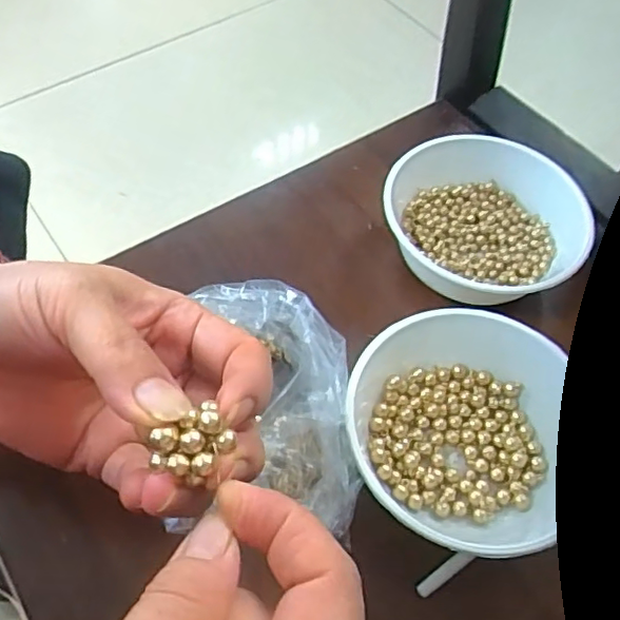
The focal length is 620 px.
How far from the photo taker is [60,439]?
0.757ft

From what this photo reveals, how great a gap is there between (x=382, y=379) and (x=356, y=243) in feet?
0.361

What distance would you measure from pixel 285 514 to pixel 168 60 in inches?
48.36

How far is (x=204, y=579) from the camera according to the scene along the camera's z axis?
0.530ft

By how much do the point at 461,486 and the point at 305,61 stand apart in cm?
111.9

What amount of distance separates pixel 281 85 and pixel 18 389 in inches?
44.37

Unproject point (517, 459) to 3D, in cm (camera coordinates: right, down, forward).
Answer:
(10.0, 7.2, 29.9)

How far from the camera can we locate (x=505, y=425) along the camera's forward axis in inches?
12.28

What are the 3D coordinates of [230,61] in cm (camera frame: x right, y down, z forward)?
(-16.2, -50.6, 125.7)

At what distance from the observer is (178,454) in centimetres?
18.6

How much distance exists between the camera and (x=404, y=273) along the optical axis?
1.207 feet

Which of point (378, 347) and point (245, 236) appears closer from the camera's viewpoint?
point (378, 347)

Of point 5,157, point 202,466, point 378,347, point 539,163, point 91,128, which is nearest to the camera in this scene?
point 202,466

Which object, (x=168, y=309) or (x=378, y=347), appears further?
(x=378, y=347)

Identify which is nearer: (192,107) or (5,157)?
(5,157)

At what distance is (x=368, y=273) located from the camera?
369 millimetres

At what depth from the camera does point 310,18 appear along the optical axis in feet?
4.152

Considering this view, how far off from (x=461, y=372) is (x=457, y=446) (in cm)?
3.9

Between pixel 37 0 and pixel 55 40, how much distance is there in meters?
0.149

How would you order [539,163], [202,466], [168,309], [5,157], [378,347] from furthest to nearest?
[5,157]
[539,163]
[378,347]
[168,309]
[202,466]

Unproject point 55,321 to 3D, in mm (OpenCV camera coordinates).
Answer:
(-83, 4, 201)

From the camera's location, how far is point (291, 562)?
0.530ft

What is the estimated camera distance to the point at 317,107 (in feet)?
4.060
